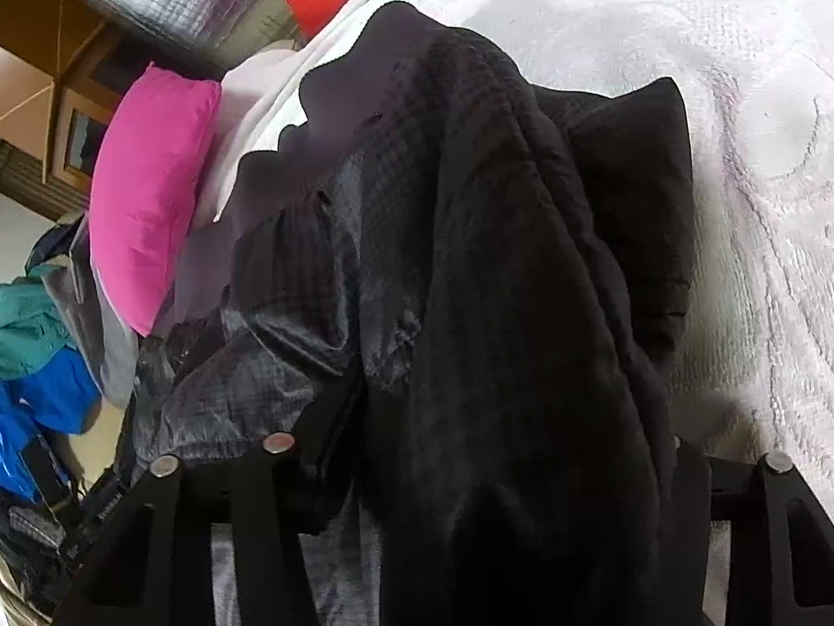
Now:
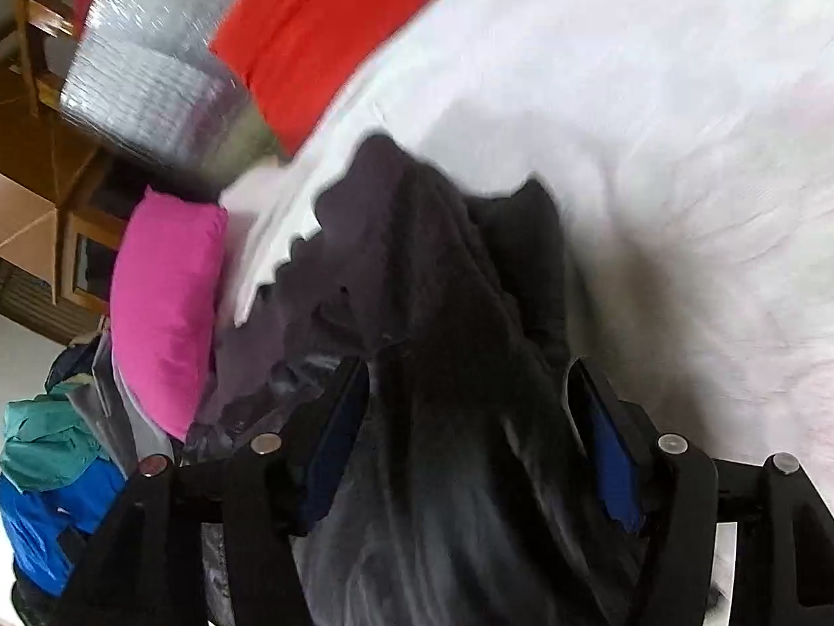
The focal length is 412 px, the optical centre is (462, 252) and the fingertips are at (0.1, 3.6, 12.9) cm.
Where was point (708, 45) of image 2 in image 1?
out of view
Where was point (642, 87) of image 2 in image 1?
[770, 10]
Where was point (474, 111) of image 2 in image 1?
[534, 1]
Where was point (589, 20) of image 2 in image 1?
out of view
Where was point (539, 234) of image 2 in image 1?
[667, 156]
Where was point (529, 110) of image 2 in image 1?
[610, 9]
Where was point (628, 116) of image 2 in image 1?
[750, 35]
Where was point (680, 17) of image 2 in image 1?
out of view
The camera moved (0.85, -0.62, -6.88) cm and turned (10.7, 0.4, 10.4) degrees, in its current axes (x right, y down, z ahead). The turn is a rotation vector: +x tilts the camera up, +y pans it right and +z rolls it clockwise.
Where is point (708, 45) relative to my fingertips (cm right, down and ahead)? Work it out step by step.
Same point in image 1: out of view, so can't triangulate
Depth by eye: about 17.7 cm
Right of the camera: about 13.6 cm
Down from the camera: about -11.5 cm
From the fingertips = (right, down, depth) - fingertips = (13.6, -11.5, 17.7) - (0.1, 3.6, 12.9) = (13.5, -15.1, 4.8) cm
Would the fingertips close on that exact spot? no
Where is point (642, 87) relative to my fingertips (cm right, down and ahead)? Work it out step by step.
Same point in image 1: (770, 10)
Lens distortion: too large to triangulate
Depth by eye: about 20.1 cm
Right of the camera: about 10.1 cm
Down from the camera: about -9.2 cm
From the fingertips = (right, down, depth) - fingertips = (10.1, -9.2, 20.1) - (0.1, 3.6, 12.9) = (10.0, -12.8, 7.2) cm
Would the fingertips close on that exact spot? no
